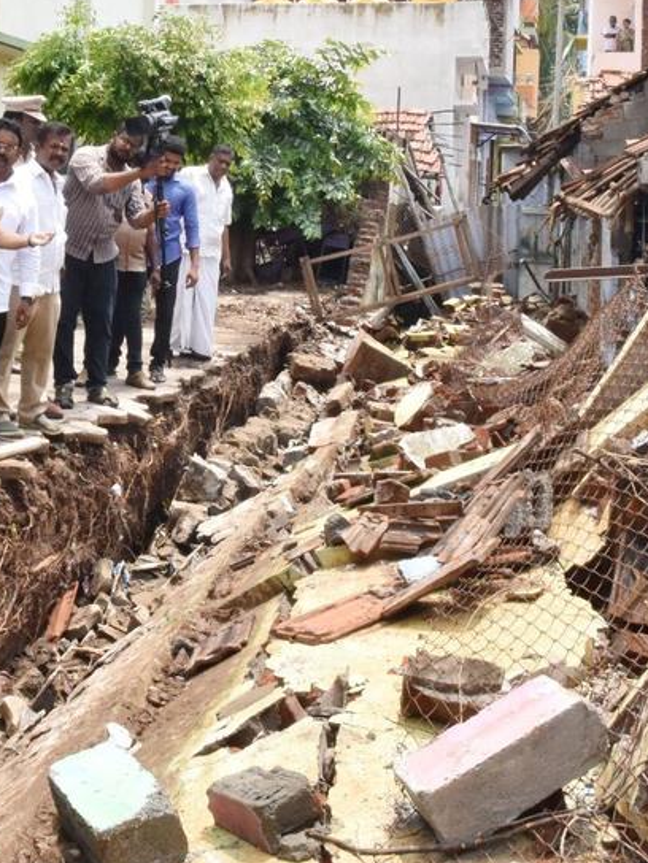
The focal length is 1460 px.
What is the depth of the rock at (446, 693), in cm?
513.3
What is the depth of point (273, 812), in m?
4.47
